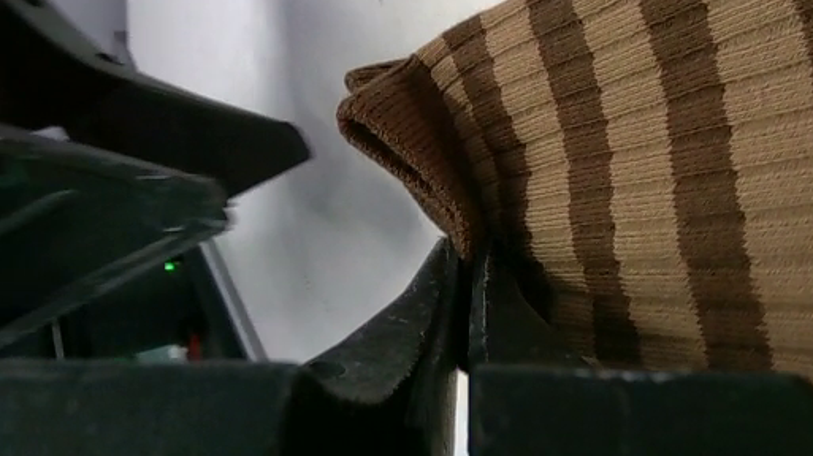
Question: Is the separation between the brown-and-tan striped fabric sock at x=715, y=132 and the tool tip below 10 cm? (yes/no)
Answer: yes

